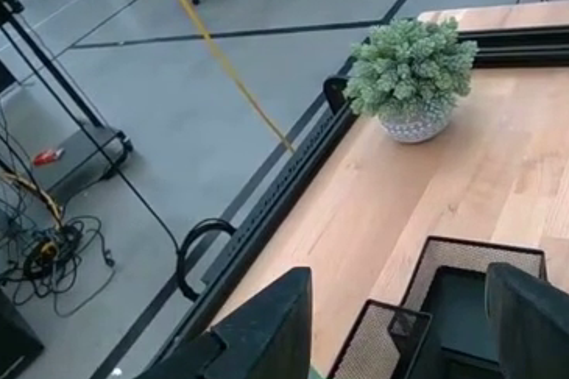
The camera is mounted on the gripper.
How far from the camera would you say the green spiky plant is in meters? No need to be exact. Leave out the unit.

0.57

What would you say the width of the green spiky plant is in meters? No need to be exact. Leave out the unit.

0.14

